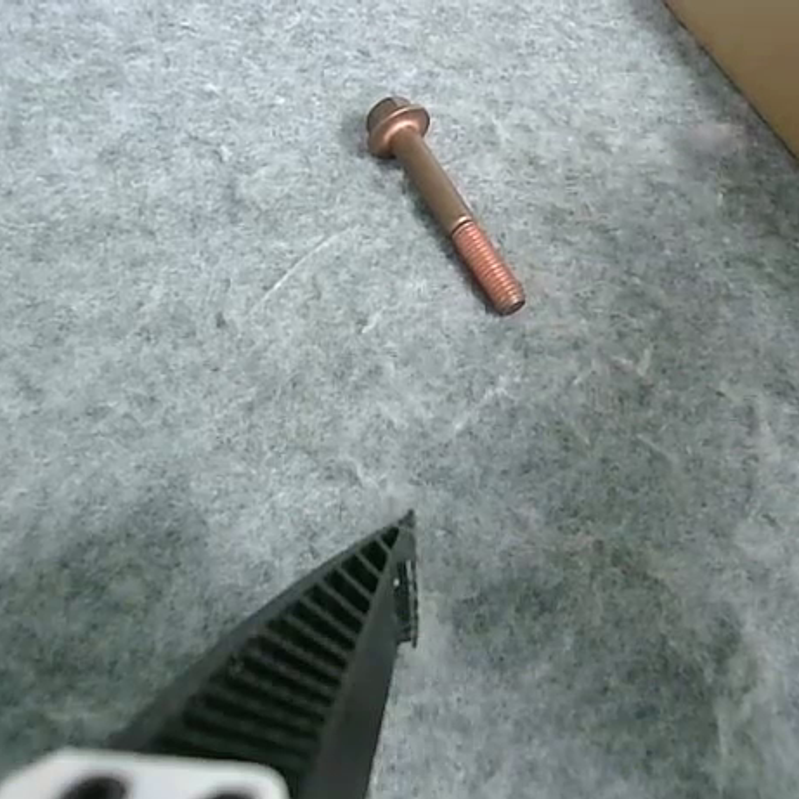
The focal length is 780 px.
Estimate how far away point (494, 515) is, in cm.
19.5
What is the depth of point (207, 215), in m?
0.222
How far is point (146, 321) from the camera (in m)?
0.201
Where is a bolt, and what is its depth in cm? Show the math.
Pixel: (444, 207)
Endpoints: (382, 101), (495, 310)
Size in the image = sqrt((495 - 382)^2 + (310 - 101)^2) = 238 px
Actual size ≈ 7.6 cm
Depth = focal length * actual size / size in the image = 780 * 7.6 / 238 = 24.9 cm
